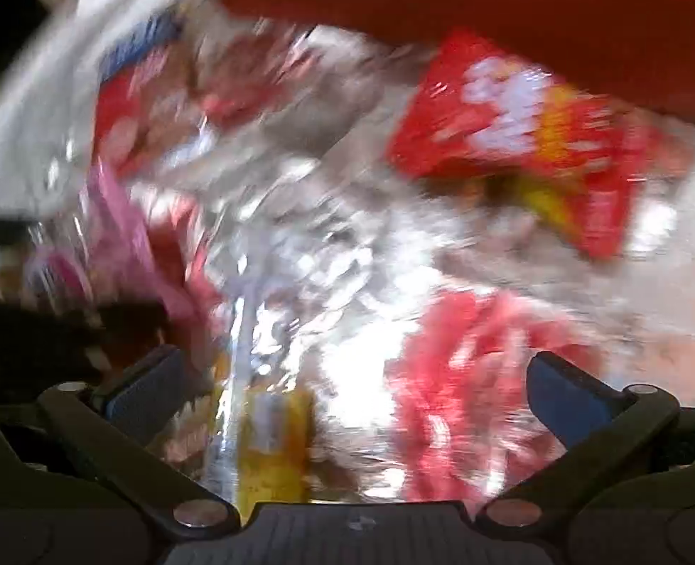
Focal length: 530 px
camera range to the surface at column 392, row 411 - 0.187 metres
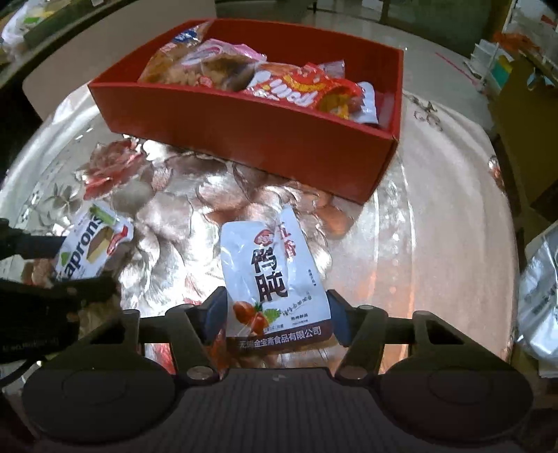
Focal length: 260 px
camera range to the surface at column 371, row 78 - 0.251 metres
